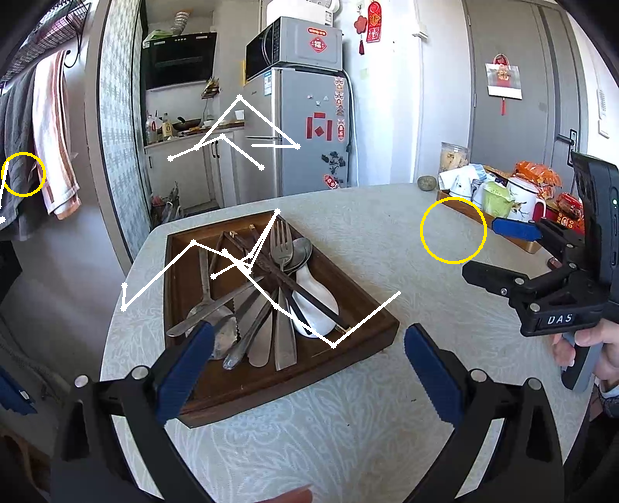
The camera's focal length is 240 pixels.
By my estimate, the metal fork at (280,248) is 279 millimeters from the camera.
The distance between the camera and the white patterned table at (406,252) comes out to 320 millimeters.
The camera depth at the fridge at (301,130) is 903 millimeters.
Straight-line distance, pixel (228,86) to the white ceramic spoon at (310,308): 2262 millimeters.
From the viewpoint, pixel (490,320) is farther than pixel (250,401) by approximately 67 millimeters.
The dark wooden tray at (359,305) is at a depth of 206 millimeters.
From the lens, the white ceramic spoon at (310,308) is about 188 millimeters away.
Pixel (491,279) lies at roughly 125 millimeters from the camera.
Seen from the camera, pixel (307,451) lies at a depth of 113 millimeters.
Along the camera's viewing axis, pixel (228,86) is 1653 millimeters out.
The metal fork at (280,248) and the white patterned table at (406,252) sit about 179 millimeters from each other.
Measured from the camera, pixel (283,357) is 163 millimeters away.
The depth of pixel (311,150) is 973 millimeters.
